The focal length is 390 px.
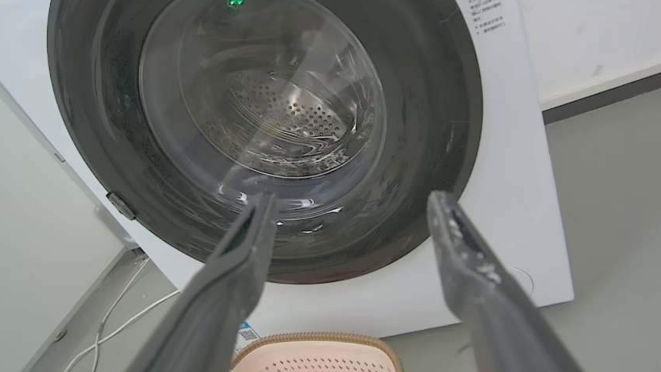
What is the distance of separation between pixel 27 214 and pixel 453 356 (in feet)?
4.26

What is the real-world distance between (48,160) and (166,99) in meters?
1.10

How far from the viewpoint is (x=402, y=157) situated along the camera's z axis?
44.9 centimetres

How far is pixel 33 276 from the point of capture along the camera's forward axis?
3.894 ft

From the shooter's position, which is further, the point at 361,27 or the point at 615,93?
the point at 615,93

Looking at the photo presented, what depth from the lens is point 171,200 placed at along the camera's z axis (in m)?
0.54

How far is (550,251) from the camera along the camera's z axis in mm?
554

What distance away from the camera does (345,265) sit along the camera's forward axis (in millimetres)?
545

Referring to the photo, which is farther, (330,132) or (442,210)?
(330,132)

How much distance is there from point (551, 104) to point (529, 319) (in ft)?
3.71

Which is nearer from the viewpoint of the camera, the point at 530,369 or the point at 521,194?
the point at 530,369

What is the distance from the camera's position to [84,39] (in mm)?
428

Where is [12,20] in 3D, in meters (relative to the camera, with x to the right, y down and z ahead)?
(-0.374, -0.195, 0.452)

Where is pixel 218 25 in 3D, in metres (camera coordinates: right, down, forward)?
(-0.129, -0.184, 0.441)

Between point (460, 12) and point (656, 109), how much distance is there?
36.30 inches

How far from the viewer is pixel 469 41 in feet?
1.14

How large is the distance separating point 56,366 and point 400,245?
1249mm

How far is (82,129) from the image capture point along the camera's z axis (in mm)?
490

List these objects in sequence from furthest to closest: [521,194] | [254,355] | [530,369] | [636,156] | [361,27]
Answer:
[636,156], [254,355], [521,194], [361,27], [530,369]

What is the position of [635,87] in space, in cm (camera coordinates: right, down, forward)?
(81.0, -26.3, 97.3)

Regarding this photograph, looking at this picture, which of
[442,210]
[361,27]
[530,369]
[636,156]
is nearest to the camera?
[530,369]

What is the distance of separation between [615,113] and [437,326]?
77.8 centimetres

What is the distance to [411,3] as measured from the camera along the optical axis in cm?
34.1
